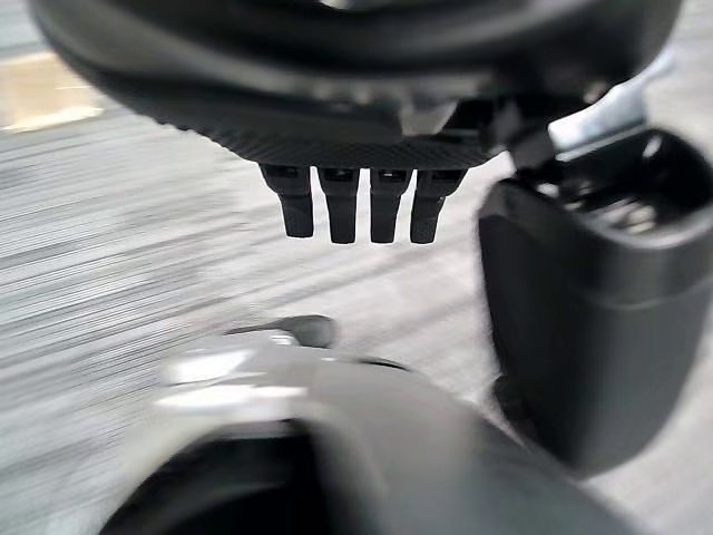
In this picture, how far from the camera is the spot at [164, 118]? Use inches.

2.4in or so.

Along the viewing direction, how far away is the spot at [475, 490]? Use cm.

Its depth is about 10.4cm.

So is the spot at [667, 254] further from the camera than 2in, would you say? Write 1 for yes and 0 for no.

1

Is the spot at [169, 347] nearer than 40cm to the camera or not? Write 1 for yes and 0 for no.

0

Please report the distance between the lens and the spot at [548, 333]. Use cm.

The camera is 12.3cm from the spot at [548, 333].

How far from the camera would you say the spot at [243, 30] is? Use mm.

Looks like 47mm.

